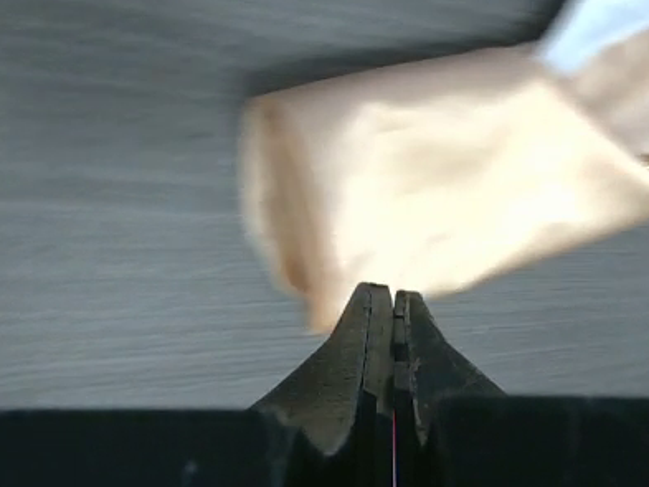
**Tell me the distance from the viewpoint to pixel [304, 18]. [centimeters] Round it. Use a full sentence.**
Along the camera's viewing axis, pixel [304, 18] is 18cm out.

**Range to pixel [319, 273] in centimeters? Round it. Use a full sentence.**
The z-distance from the camera to pixel [319, 273] is 19cm.

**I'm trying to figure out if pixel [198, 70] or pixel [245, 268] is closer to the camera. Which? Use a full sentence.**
The nearer to the camera, of pixel [198, 70] and pixel [245, 268], is pixel [198, 70].

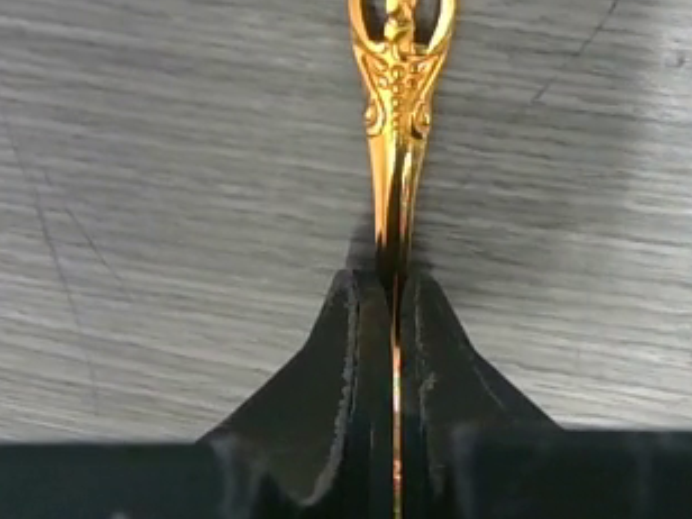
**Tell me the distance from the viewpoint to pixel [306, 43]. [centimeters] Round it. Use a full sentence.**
Along the camera's viewing axis, pixel [306, 43] is 13cm out.

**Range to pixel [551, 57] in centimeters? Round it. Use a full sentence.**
The z-distance from the camera to pixel [551, 57] is 12cm.

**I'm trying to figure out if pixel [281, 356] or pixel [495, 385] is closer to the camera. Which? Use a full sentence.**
The nearer to the camera, of pixel [281, 356] and pixel [495, 385], is pixel [495, 385].

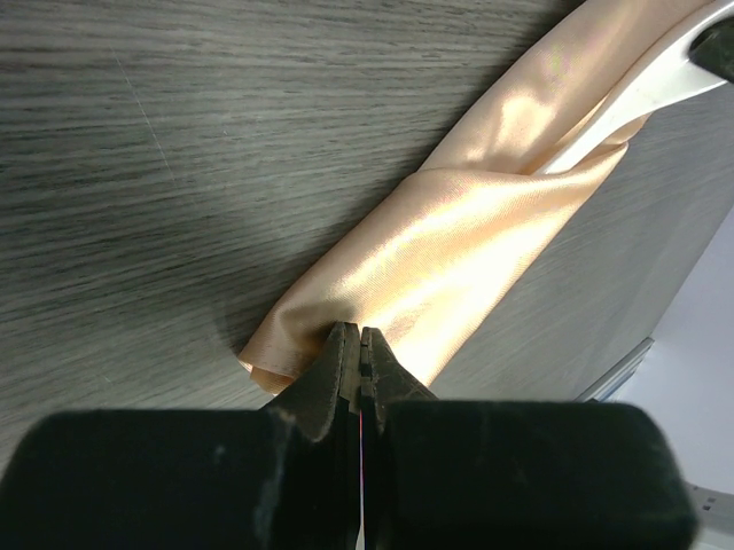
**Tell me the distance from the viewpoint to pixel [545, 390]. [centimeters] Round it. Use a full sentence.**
Along the camera's viewing axis, pixel [545, 390] is 43cm out.

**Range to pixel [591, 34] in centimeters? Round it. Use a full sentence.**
The z-distance from the camera to pixel [591, 34] is 15cm.

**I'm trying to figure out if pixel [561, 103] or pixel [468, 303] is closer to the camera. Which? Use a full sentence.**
The nearer to the camera, of pixel [561, 103] and pixel [468, 303], is pixel [561, 103].

